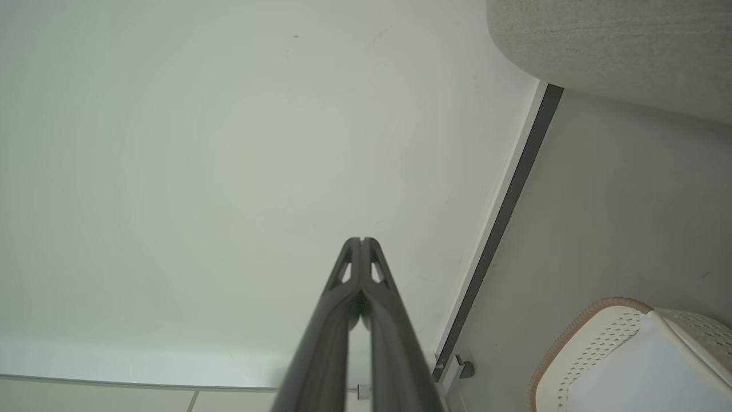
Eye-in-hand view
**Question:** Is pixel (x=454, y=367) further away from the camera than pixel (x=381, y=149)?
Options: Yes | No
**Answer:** Yes

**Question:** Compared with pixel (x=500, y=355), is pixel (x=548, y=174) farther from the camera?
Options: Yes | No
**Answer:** No

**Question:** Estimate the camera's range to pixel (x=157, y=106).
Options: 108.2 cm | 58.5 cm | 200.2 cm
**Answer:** 58.5 cm

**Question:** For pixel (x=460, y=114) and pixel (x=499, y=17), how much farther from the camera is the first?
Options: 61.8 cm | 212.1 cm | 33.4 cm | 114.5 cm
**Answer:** 33.4 cm

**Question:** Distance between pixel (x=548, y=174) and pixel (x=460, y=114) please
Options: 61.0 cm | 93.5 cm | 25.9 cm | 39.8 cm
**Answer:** 25.9 cm

